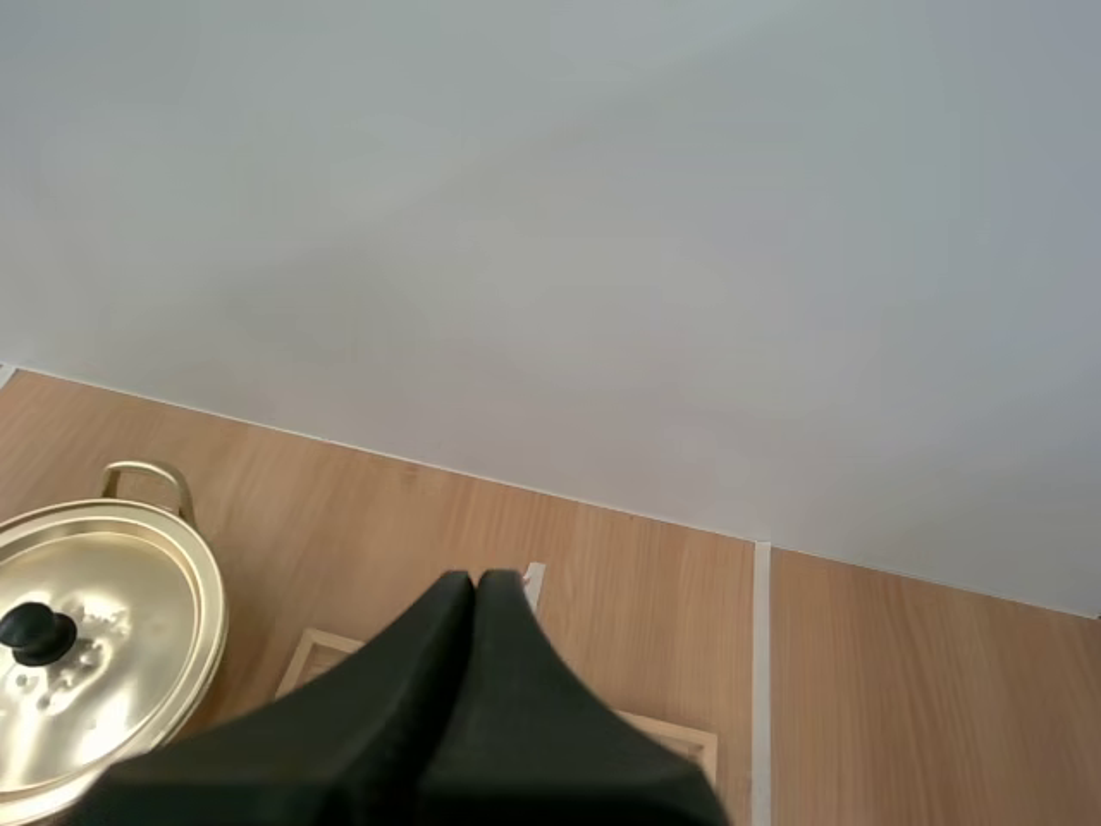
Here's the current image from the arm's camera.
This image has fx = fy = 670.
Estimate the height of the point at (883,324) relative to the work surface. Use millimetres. Measured up from the work surface, the point at (883,324) is at 230 mm.
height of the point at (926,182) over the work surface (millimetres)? The point at (926,182) is 305 mm above the work surface.
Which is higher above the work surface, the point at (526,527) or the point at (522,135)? Of the point at (526,527) and the point at (522,135), the point at (522,135) is higher.
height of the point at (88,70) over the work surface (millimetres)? Measured up from the work surface, the point at (88,70) is at 279 mm.
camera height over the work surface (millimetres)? The camera is 445 mm above the work surface.
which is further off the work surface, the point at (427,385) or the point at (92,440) Of the point at (427,385) and the point at (92,440), the point at (427,385) is higher.
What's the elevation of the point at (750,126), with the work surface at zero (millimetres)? Measured up from the work surface, the point at (750,126) is at 313 mm.
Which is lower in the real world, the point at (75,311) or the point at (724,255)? Of the point at (75,311) and the point at (724,255), the point at (75,311) is lower.
